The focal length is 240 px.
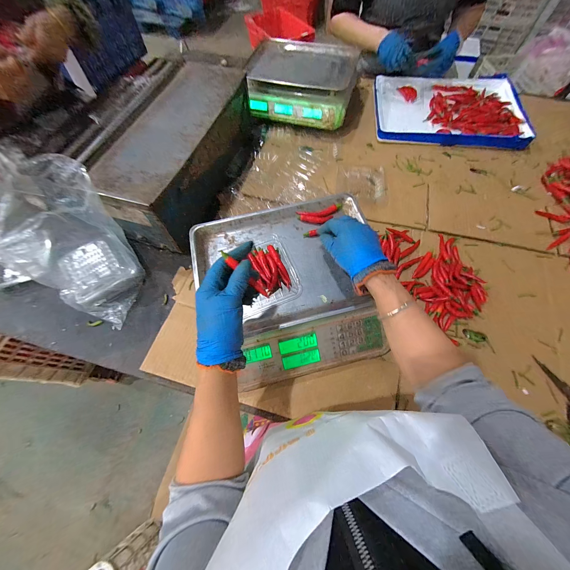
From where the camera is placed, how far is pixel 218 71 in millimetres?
623

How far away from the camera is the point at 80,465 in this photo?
1143mm

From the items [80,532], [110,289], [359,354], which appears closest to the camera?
[359,354]

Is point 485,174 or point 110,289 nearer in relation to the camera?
point 110,289

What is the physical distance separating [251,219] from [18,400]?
1575 mm

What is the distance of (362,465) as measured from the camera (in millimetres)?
178

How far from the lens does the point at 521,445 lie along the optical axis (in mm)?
216

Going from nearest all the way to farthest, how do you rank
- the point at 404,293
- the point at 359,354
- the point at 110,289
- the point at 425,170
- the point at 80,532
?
the point at 404,293 < the point at 359,354 < the point at 110,289 < the point at 425,170 < the point at 80,532

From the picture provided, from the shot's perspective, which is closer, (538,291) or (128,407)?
(538,291)

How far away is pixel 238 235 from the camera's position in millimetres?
485

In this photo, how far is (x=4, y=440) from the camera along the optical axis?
3.665 ft

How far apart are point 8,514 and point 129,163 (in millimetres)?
1672

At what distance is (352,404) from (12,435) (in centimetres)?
161.4

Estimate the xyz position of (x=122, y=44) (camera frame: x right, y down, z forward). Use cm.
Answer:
(-81.6, -121.1, 122.1)

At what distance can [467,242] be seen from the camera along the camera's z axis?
57.7cm

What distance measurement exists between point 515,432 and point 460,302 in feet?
1.073

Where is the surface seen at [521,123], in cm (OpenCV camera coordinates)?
(68.0, -46.4, 69.8)

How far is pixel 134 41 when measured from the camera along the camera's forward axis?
127.8cm

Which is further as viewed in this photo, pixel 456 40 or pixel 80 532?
pixel 80 532

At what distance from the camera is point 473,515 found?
158mm

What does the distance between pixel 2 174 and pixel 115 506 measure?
1334 mm

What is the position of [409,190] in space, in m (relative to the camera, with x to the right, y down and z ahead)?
(0.329, -0.250, 0.640)

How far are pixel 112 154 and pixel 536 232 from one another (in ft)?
3.215
